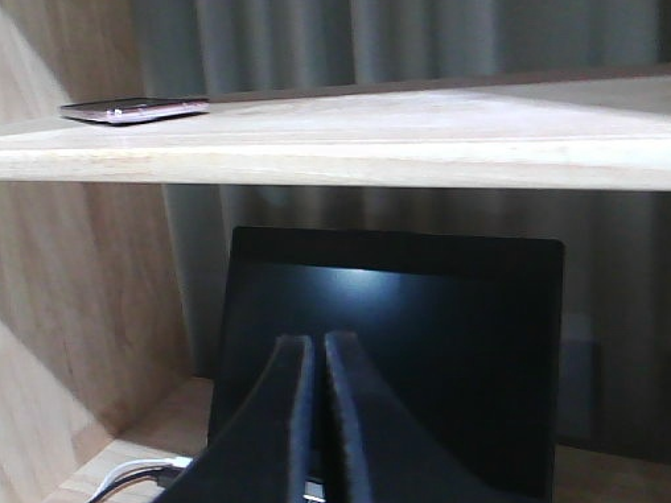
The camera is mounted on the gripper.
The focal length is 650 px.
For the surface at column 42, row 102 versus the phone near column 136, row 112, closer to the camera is the phone near column 136, row 112.
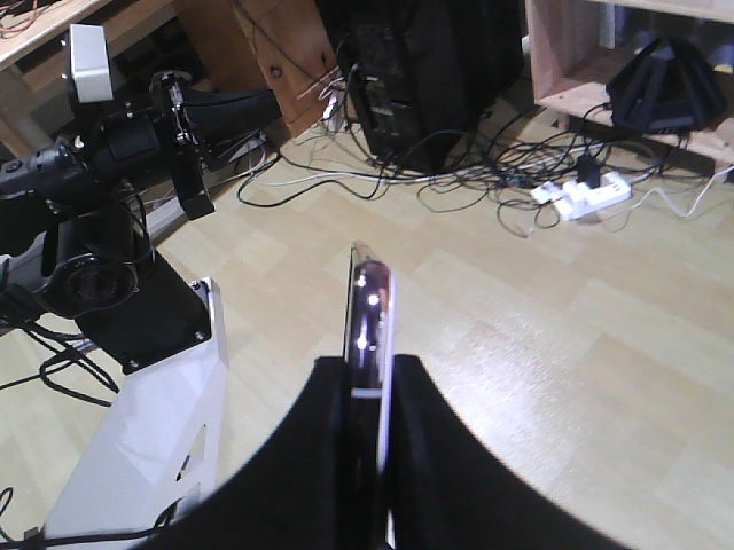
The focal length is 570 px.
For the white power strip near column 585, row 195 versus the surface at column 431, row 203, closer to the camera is the white power strip near column 585, row 195.
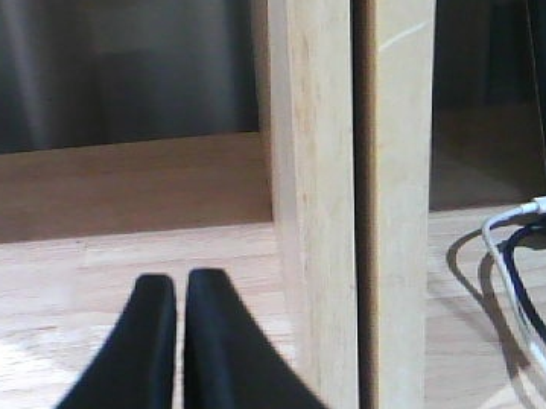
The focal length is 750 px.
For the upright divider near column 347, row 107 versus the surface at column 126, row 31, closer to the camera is the upright divider near column 347, row 107.
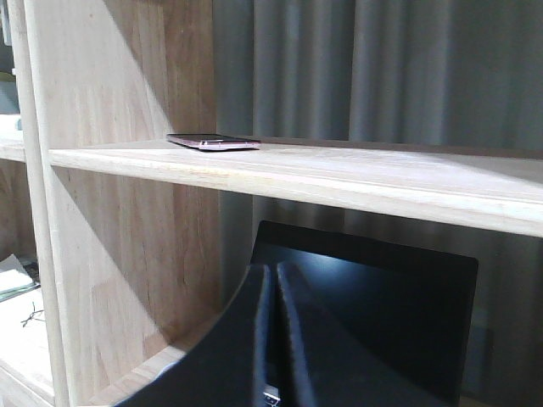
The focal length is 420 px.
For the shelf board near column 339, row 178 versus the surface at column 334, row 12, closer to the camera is the shelf board near column 339, row 178.
